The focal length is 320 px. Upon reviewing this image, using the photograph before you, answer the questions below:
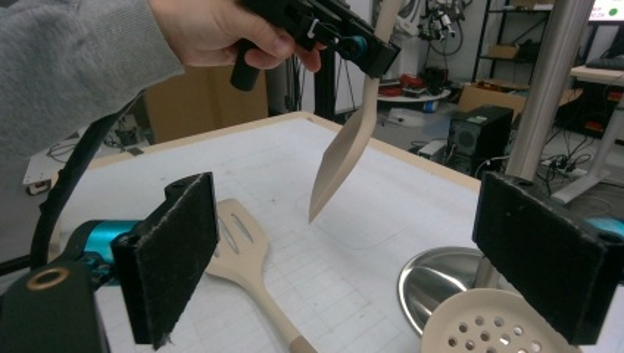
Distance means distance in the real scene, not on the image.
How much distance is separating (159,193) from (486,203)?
499 mm

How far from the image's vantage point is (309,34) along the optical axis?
0.219 m

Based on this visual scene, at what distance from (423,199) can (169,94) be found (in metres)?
1.762

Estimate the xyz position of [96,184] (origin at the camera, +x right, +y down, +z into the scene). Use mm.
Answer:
(-359, 15, 528)

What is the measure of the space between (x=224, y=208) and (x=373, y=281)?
18.6 cm

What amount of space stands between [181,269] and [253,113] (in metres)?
2.132

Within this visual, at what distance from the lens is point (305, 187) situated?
49.8cm

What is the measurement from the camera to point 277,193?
48.6 cm

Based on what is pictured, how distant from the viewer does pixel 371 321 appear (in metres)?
0.284

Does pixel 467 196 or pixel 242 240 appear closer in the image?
pixel 242 240

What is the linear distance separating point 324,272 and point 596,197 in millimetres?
1874

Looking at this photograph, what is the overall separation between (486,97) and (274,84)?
5.188 feet

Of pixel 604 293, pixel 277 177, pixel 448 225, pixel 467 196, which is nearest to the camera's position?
pixel 604 293

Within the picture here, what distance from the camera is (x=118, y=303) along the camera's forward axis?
309 mm

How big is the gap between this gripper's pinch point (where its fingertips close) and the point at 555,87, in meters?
0.171

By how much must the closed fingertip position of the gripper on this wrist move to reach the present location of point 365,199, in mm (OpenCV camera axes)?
(68, 28, 349)

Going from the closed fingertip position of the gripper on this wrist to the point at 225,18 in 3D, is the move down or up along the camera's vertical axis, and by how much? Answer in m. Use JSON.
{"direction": "up", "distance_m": 0.125}

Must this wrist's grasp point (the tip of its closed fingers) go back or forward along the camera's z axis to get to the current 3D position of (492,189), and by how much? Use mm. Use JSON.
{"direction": "back", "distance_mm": 25}

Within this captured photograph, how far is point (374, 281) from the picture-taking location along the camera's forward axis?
32.5 cm

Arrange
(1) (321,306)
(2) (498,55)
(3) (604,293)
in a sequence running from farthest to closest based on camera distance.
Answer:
(2) (498,55) > (1) (321,306) > (3) (604,293)

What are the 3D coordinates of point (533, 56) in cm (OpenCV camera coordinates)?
(175.2, -94.5, 251.6)

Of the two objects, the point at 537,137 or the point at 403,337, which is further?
the point at 403,337

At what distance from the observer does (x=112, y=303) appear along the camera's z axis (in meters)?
0.309

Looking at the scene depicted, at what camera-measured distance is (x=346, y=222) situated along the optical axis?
0.413m

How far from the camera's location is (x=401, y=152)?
1.992 feet

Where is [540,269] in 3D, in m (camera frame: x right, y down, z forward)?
(0.052, 0.022, 0.072)
